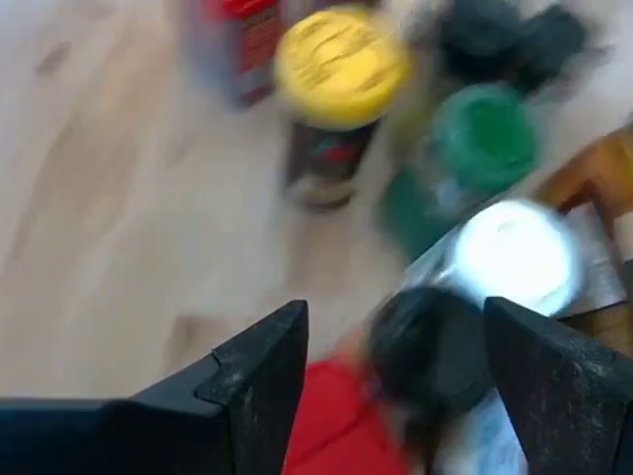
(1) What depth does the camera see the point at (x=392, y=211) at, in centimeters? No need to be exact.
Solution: About 24 centimeters.
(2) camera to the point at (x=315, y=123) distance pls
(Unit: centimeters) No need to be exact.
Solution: About 17 centimeters.
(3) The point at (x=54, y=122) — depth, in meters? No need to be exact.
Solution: About 0.27 meters.
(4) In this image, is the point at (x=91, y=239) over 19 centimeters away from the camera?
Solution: Yes.
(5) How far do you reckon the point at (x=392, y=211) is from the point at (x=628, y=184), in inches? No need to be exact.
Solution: About 5 inches.
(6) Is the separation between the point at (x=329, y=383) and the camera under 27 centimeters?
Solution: Yes.
